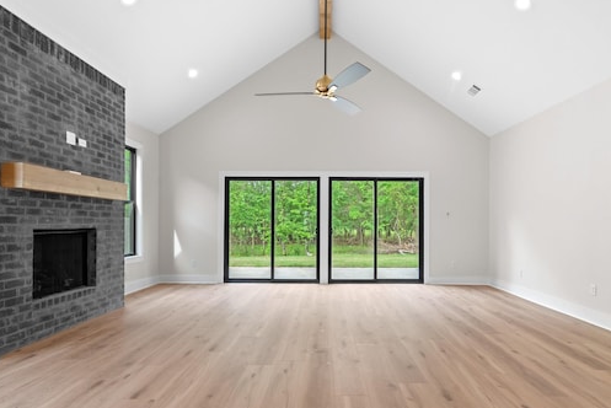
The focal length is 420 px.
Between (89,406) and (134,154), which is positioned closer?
(89,406)

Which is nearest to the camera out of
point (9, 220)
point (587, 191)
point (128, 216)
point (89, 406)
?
point (89, 406)

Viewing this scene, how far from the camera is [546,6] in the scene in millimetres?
4092

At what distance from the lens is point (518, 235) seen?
6248 millimetres

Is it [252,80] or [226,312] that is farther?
[252,80]

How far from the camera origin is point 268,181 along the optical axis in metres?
7.65

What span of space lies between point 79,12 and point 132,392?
138 inches

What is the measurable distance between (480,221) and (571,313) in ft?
8.93

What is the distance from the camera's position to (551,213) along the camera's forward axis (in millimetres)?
5368

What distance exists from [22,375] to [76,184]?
1904mm

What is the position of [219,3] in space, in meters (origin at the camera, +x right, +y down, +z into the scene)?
(-1.01, -2.39, 5.24)

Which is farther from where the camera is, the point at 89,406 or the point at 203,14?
the point at 203,14

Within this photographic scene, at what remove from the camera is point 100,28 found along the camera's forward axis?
4.54 m

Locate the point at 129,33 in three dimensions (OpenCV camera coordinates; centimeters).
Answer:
(-191, -185, 484)

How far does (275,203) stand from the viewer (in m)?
7.61

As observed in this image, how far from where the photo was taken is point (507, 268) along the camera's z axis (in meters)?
6.59

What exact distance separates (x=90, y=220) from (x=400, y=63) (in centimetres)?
518

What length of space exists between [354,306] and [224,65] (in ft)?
13.7

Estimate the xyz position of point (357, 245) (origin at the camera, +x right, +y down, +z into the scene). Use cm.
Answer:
(93, 75, 751)

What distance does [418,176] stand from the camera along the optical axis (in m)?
7.43

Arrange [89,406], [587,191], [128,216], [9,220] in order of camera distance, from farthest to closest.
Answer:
1. [128,216]
2. [587,191]
3. [9,220]
4. [89,406]

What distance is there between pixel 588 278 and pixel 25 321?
5643 mm

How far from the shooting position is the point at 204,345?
3.60 metres
